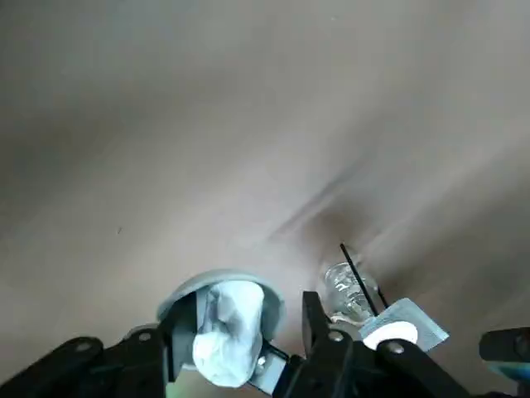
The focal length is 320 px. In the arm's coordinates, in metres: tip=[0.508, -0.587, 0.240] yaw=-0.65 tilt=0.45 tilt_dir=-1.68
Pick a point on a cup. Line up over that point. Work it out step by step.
Cup: at (271, 311)
Where the gripper would land: (249, 307)
Gap right in the picture ≈ 0.014 m
Gap up in the picture ≈ -0.016 m
Picture right, in the arm's axes = (cos(yaw), sin(yaw)) = (cos(-0.65), sin(-0.65)) = (0.796, -0.605)
Picture up, in the arm's axes = (-sin(yaw), cos(yaw)) = (0.605, 0.796)
Move = gap right · picture right + gap up · picture up = 0.014 · (0.796, -0.605) + (-0.016) · (0.605, 0.796) = (0.001, -0.021) m
Target = tip + move = (0.508, -0.587) + (0.001, -0.021) = (0.509, -0.608) m
Distance to move = √(0.001² + (-0.021)²) = 0.021 m
Lined up before the move (within 0.02 m)? 0.021 ≥ 0.02, so no
